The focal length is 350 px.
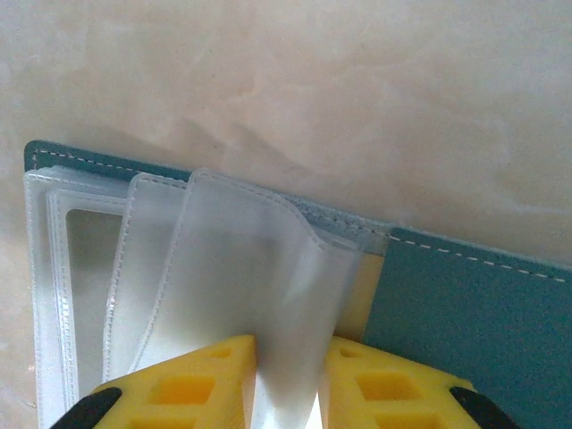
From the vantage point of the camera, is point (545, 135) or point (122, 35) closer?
point (545, 135)

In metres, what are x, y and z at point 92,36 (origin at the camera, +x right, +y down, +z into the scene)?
(-0.050, -0.047, 0.090)

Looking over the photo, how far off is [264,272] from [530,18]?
70mm

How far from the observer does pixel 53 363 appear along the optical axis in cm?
10.4

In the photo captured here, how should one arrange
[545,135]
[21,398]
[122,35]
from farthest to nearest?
[21,398]
[122,35]
[545,135]

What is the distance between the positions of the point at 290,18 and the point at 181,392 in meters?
0.081

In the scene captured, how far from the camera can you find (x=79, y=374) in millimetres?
104

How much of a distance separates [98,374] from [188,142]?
7.4 cm

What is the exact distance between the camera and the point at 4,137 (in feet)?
0.356

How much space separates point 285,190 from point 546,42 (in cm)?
5.8

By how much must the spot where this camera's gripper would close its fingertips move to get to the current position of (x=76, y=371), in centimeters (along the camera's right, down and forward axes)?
(-6.3, 1.0, 1.1)

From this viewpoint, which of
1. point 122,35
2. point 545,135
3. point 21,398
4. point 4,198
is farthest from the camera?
point 21,398

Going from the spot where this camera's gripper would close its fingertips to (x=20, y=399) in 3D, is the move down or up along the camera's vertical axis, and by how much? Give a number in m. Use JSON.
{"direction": "down", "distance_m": 0.041}

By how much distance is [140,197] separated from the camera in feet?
0.273

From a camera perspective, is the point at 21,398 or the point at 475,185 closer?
the point at 475,185

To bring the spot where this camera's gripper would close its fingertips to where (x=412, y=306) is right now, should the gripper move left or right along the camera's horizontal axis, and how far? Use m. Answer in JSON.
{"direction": "right", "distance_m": 0.028}

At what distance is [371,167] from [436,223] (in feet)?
0.061

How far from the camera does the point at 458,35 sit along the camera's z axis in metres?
0.066

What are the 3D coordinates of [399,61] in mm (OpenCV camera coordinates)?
(23, -32, 70)

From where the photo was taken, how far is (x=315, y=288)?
0.074 metres

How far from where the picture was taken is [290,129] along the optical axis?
0.264 feet

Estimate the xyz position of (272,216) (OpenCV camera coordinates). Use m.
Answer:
(-0.003, 0.000, 0.075)

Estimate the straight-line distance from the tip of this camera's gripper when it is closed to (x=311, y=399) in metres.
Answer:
0.014

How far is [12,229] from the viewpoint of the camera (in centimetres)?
11.9

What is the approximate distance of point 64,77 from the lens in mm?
96

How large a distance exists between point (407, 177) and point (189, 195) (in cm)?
4.8

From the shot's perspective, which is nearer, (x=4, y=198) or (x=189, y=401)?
(x=189, y=401)
